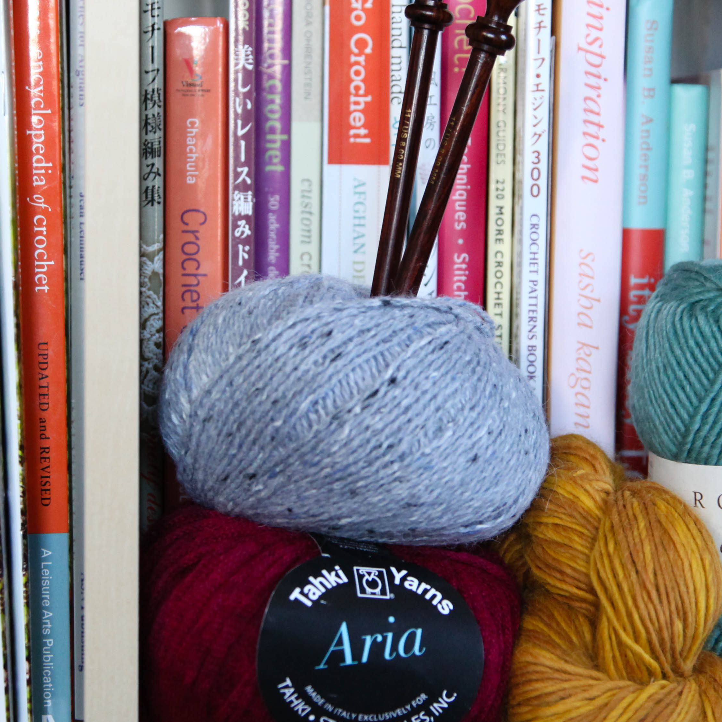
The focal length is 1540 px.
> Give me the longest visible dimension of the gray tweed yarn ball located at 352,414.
9.5 centimeters.
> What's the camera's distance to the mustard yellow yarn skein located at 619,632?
39.0 centimeters.
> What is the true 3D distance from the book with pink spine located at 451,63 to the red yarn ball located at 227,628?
18.1 centimeters.
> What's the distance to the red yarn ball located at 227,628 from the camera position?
37.7 centimeters.
